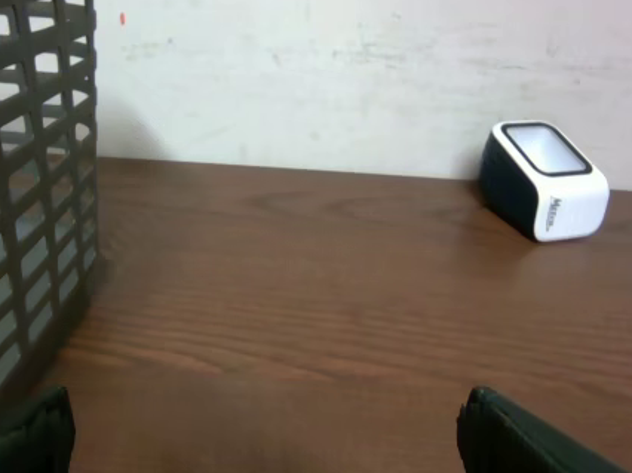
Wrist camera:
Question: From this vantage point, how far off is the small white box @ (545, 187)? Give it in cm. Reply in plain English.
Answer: From where the picture was taken, the small white box @ (545, 187) is about 45.6 cm away.

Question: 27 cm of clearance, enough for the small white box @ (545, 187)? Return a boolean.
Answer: true

